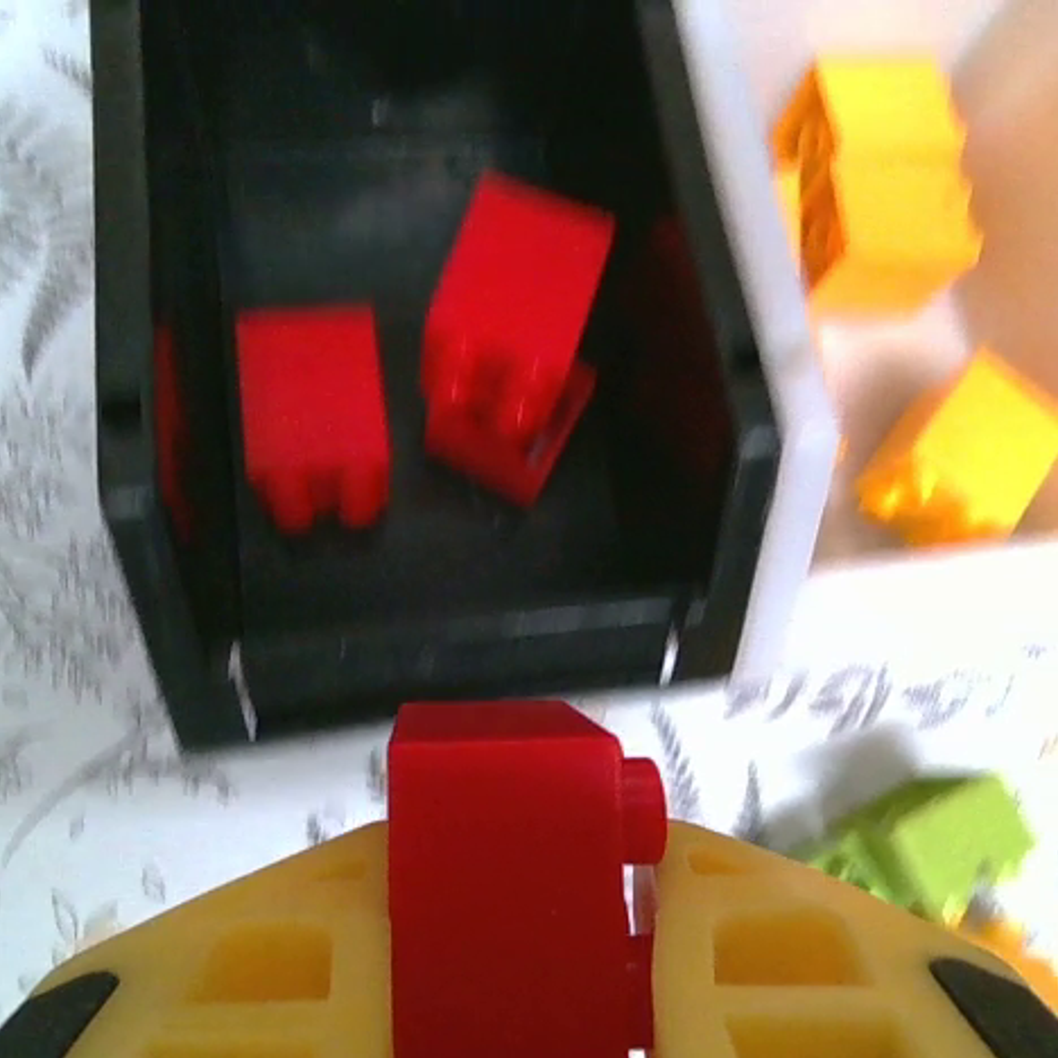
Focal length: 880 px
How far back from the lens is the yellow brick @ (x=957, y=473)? 21.6 cm
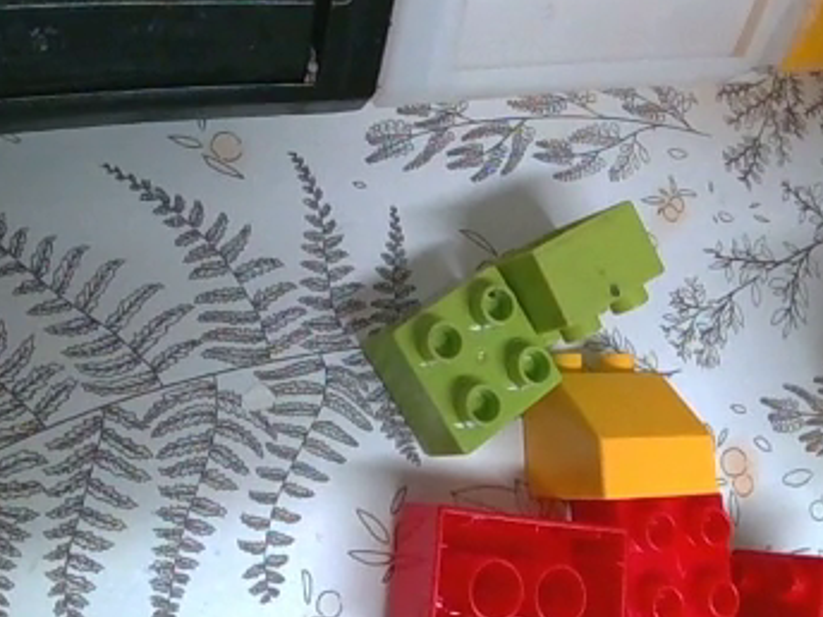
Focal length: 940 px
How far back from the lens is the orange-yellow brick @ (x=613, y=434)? 20.5 cm
